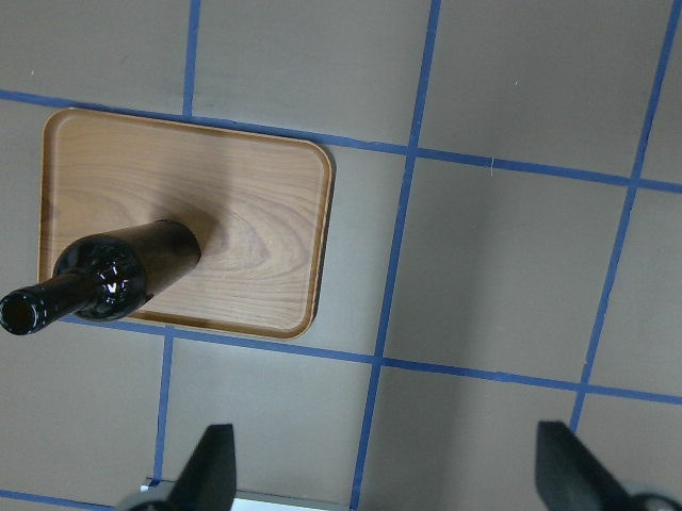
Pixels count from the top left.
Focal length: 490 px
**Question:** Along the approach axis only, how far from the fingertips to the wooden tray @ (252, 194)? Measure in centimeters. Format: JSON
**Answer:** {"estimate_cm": 38.7}

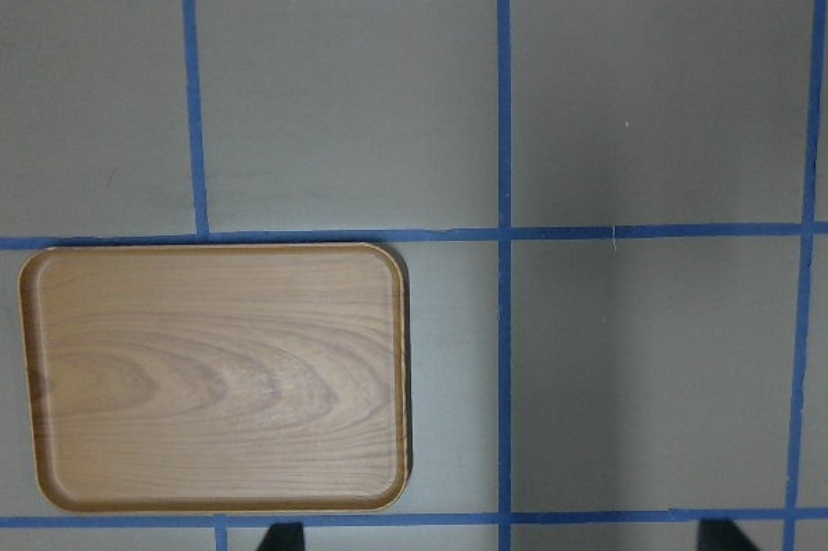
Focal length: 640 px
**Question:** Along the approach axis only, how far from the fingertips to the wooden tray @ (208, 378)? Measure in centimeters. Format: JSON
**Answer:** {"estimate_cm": 36.6}

